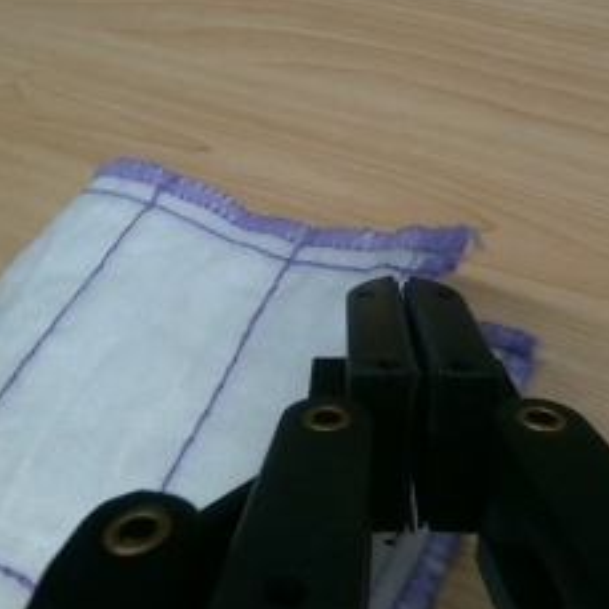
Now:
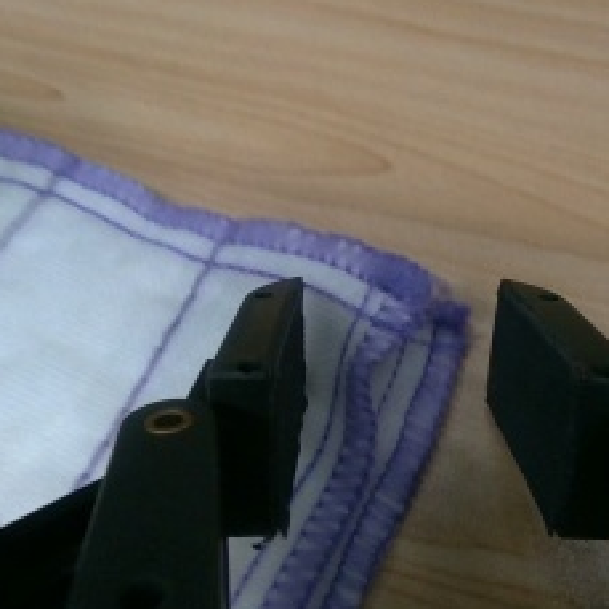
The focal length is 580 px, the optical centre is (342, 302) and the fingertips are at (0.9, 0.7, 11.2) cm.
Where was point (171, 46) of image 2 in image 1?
[303, 114]
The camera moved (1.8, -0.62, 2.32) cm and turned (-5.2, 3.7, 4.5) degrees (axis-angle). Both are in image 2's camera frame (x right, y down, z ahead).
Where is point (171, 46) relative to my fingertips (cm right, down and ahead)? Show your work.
In image 1: (303, 114)
Lens distortion: small
Without the rotation = (303, 114) rotated by (5.2, -3.7, -4.5) degrees = (246, 58)
Parallax in x = 246 - 171 = 75 px
Pixels from centre = 246 - 342 = -96 px
Depth = (focal length × move right - pixels from centre × move ahead) / parallax = (580 × 1.8 - (-96) × 2.32) / 75 = (1044 - (-222.72)) / 75 = 1266.72 / 75 = 16.9 cm
Right of the camera = (x - centre x) × depth / focal length = (171 - 342) × 16.9 / 580 = -5.0 cm
Down from the camera = (y - centre y) × depth / focal length = (46 - 302) × 16.9 / 580 = -7.5 cm
Offset = (right, down, depth) - fingertips = (-5.0, -7.5, 16.9) - (0.9, 0.7, 11.2) = (-5.9, -8.2, 5.7) cm
Is that point where the fingertips would close? no
